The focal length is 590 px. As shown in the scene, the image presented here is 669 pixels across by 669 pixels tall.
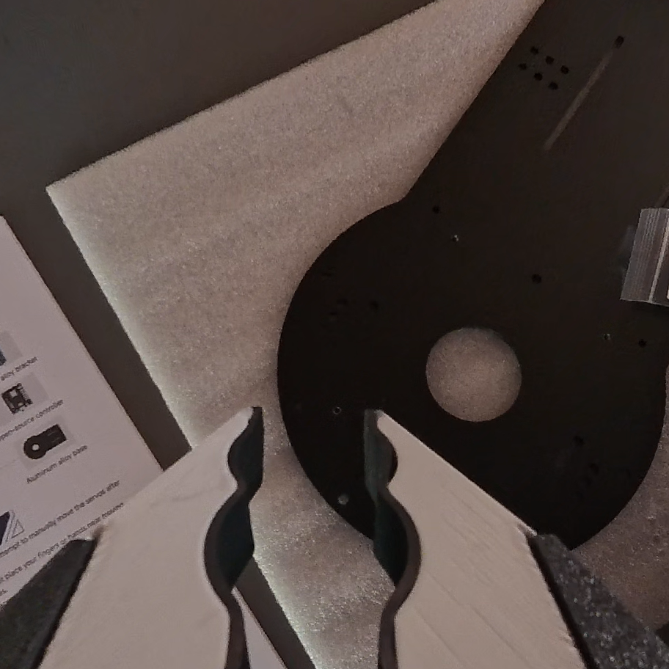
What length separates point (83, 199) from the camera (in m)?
0.265

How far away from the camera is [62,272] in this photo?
0.256 metres

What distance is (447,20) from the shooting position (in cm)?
30.9

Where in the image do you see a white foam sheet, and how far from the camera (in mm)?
(229, 240), 263 mm

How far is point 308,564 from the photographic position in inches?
8.48

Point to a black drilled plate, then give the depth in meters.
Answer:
(495, 302), 0.258 meters

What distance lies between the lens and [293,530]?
22.0 centimetres

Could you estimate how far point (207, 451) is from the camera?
0.370ft

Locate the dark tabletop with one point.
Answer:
(0, 74)

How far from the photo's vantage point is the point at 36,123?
0.919 feet

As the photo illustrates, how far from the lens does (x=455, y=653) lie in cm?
6.7
